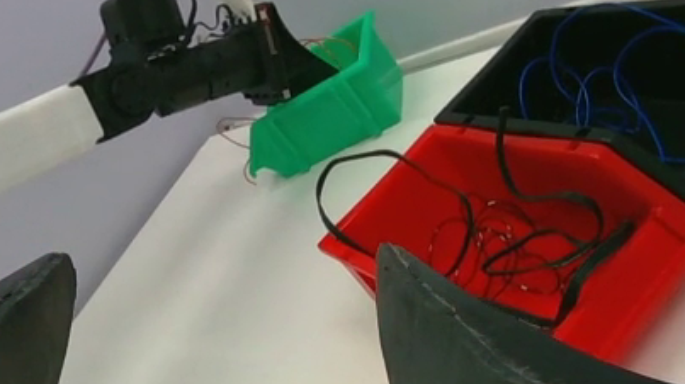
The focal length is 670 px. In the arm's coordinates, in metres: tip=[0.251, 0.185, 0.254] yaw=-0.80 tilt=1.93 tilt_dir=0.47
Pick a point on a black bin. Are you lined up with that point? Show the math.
Black bin: pixel (679, 89)
Where the gripper would land, going straight down: below the picture
Error right in the picture ≈ 0.196 m
Error up in the picture ≈ 0.282 m
Picture right, in the arm's axes = (cos(yaw), sin(yaw)) = (cos(-0.80), sin(-0.80)) = (0.697, -0.717)
Picture up, in the arm's axes = (-sin(yaw), cos(yaw)) = (0.717, 0.697)
Move = error right · picture right + error up · picture up = 0.196 · (0.697, -0.717) + 0.282 · (0.717, 0.697) = (0.339, 0.056) m
New position = tip + move = (0.251, 0.185) + (0.339, 0.056) = (0.590, 0.241) m
Length of the move = √(0.339² + 0.056²) = 0.344 m
Lined up (within 0.02 m)? 0.344 ≥ 0.02, so no
